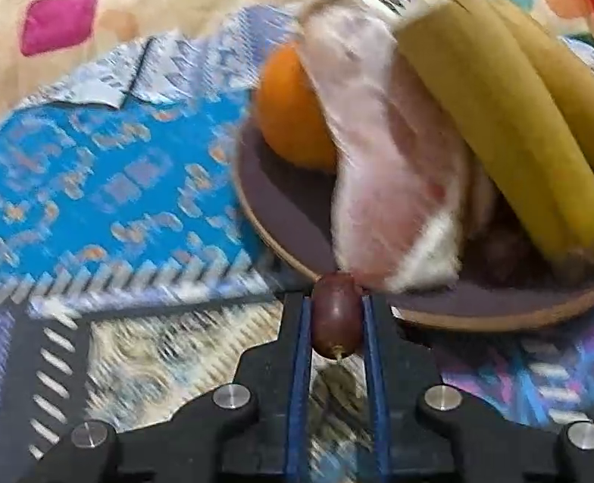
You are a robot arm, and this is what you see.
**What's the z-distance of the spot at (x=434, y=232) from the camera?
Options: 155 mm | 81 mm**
155 mm

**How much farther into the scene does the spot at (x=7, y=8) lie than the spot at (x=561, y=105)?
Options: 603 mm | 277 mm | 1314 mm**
277 mm

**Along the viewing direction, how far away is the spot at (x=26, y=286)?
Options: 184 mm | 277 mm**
184 mm

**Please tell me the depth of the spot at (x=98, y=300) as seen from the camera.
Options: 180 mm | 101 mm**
180 mm

